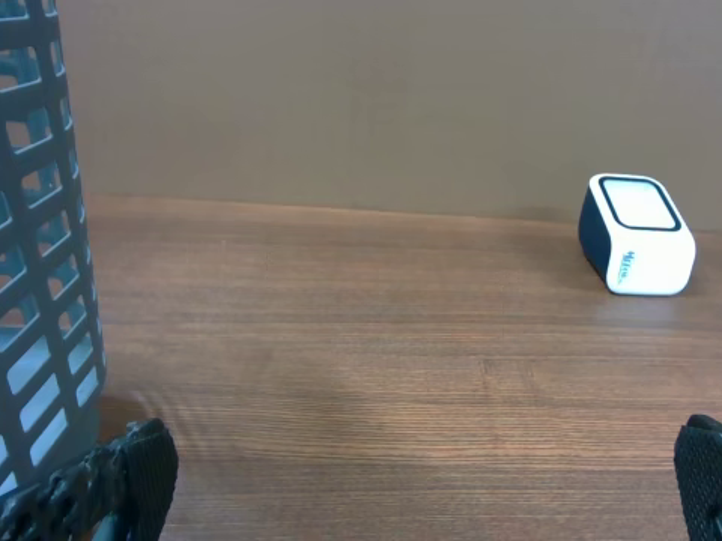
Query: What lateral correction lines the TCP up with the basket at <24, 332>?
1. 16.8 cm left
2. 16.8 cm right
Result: 1. 16.8 cm left
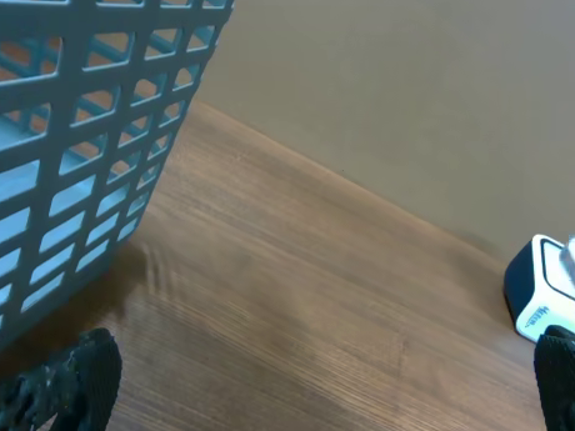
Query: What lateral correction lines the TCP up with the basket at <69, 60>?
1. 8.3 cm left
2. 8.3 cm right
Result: 1. 8.3 cm left
